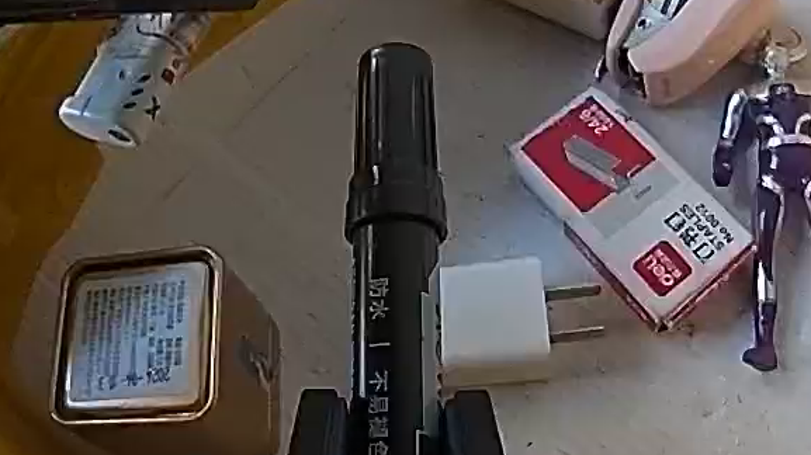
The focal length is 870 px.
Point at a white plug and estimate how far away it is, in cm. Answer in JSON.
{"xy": [505, 323], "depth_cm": 22.4}
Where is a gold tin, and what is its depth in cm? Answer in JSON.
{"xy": [153, 351], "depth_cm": 20.6}
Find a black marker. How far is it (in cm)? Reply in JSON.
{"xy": [395, 365], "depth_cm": 12.0}
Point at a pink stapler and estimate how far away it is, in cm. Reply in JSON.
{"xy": [702, 28], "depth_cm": 25.1}
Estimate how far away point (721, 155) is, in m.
0.251
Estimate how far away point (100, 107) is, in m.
0.159
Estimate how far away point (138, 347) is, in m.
0.208
